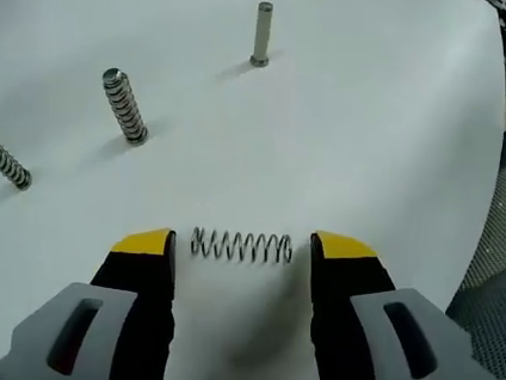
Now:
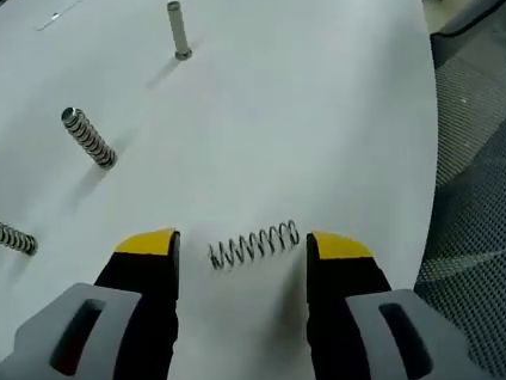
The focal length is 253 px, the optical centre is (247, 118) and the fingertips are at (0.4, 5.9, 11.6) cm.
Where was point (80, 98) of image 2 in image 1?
[134, 63]
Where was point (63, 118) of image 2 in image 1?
[105, 77]
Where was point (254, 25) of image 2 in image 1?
[339, 57]
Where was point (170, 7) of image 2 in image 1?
[262, 7]
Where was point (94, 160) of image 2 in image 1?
[123, 132]
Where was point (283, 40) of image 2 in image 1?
[363, 82]
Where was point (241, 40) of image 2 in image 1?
[322, 67]
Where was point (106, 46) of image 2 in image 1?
[184, 23]
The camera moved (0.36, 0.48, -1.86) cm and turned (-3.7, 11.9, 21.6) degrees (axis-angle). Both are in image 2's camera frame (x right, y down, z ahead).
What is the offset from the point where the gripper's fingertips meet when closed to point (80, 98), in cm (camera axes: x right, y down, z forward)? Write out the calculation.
In image 1: (134, 63)
Lens distortion: too large to triangulate
Estimated depth ≈ 20.9 cm
Right of the camera ≈ -16.5 cm
Down from the camera ≈ -2.0 cm
From the fingertips = (right, down, depth) − fingertips = (-16.5, -2.0, 20.9) − (0.4, 5.9, 11.6) = (-16.9, -7.9, 9.3) cm
Between the fingers? no
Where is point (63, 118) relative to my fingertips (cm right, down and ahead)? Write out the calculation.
In image 1: (105, 77)
Lens distortion: too large to triangulate
Estimated depth ≈ 12.3 cm
Right of the camera ≈ -11.1 cm
Down from the camera ≈ 0.0 cm
From the fingertips = (right, down, depth) − fingertips = (-11.1, 0.0, 12.3) − (0.4, 5.9, 11.6) = (-11.5, -5.9, 0.7) cm
Between the fingers? no
